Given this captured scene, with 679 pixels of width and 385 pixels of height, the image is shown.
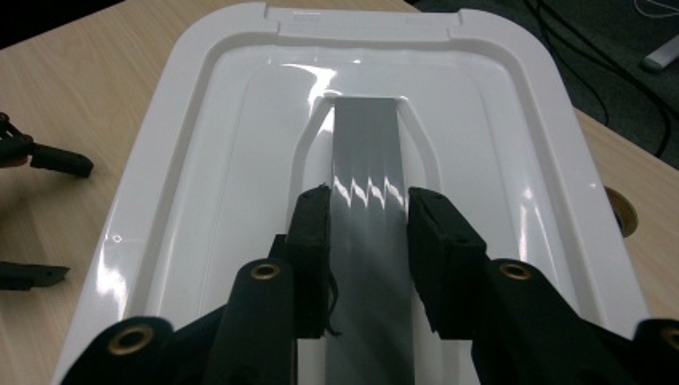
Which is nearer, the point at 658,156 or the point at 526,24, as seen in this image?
the point at 658,156

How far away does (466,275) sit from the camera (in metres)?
0.073

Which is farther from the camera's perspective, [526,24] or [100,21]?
[526,24]

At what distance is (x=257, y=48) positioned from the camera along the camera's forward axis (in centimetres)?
17.0

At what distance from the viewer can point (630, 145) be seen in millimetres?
316

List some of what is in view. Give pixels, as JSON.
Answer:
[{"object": "flat grey handle", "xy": [365, 135]}, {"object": "lid", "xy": [224, 178]}]

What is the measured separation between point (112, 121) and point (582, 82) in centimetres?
143.4

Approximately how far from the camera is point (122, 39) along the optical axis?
40.4 cm

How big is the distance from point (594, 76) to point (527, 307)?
1.536m

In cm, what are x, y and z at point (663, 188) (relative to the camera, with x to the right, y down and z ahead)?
(27.5, -0.3, 29.3)

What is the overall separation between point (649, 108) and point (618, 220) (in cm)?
122.6

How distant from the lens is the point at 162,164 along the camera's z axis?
0.119 metres

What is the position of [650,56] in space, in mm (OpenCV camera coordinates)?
(1104, -478, 1225)

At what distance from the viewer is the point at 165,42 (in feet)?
1.308

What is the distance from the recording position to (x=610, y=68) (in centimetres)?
125.2

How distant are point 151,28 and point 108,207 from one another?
244mm

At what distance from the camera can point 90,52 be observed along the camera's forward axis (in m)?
0.393

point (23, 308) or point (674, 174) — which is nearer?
point (23, 308)
